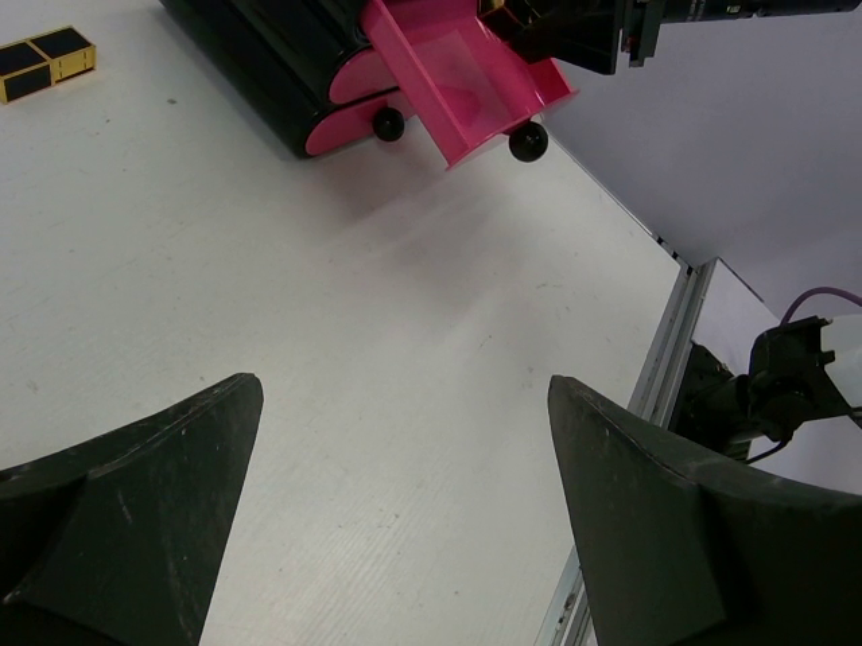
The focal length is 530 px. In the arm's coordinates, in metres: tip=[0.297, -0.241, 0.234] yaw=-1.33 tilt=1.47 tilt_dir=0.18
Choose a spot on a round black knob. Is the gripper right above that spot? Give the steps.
Round black knob: at (528, 141)
Going straight down, the gripper lands at: (243, 531)
Offset right in the picture ≈ 0.139 m
Offset up in the picture ≈ 0.277 m
Picture right, in the arm's axes = (cos(yaw), sin(yaw)) = (cos(-1.33), sin(-1.33)) = (0.238, -0.971)
Picture up, in the arm's axes = (-sin(yaw), cos(yaw)) = (0.971, 0.238)
Move = offset right × picture right + offset up × picture up = 0.139 × (0.238, -0.971) + 0.277 × (0.971, 0.238) = (0.302, -0.069) m
New position = tip + move = (0.297, -0.241) + (0.302, -0.069) = (0.599, -0.310) m
Length of the move = √(0.302² + (-0.069)²) = 0.310 m
Lined up (within 0.02 m)? 0.310 ≥ 0.02, so no
